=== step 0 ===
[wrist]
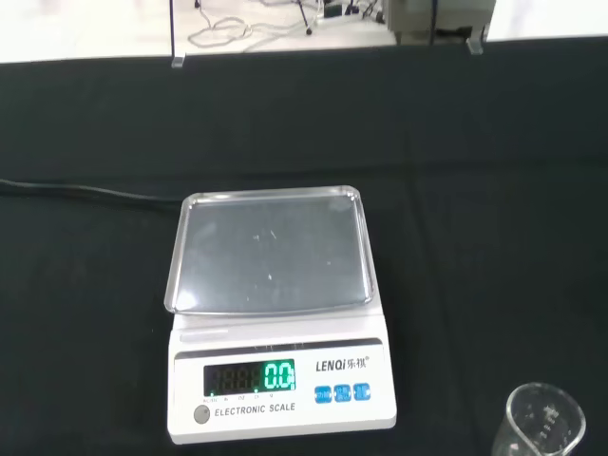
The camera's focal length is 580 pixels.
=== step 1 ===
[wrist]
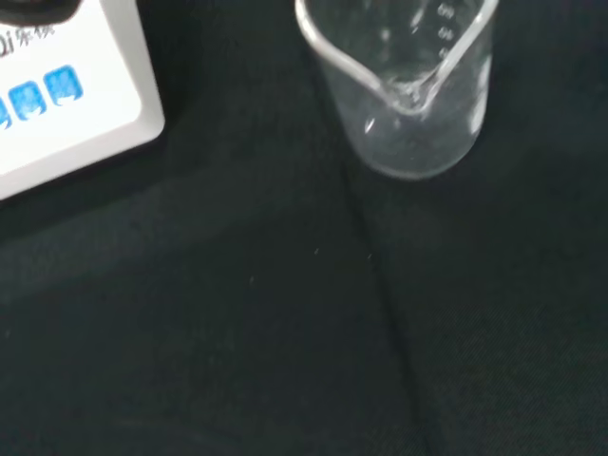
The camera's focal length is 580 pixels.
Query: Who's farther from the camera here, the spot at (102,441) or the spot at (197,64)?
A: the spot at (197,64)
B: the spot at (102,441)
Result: A
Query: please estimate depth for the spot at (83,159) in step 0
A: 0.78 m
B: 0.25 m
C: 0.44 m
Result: A
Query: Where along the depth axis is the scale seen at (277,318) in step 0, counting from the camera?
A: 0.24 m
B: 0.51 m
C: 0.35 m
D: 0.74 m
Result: B
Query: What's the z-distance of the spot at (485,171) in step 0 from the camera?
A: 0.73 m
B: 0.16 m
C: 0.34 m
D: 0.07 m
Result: A
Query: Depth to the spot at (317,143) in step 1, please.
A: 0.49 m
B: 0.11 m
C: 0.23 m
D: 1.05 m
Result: C
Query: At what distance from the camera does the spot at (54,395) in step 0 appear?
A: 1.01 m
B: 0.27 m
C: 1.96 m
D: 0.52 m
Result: D
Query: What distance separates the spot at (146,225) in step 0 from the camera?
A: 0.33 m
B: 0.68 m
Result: B
